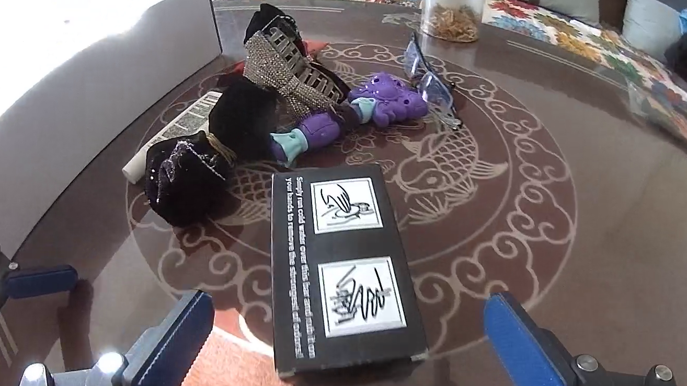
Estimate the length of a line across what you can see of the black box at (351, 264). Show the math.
Real span ≈ 5.5 cm
Endpoints: (272, 275), (405, 258)
Span in the image = √((405 − 272)² + (275 − 258)²) = 134 px
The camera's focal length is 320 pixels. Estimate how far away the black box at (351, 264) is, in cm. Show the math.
Distance from the camera = focal length × real span / span in the image = 320 × 5.5 / 134 = 13.1 cm
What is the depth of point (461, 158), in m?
0.216
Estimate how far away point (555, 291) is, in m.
0.147
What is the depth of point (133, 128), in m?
0.257
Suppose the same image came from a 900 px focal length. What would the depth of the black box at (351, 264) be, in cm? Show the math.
Distance from the camera = focal length × real span / span in the image = 900 × 5.5 / 134 = 36.9 cm
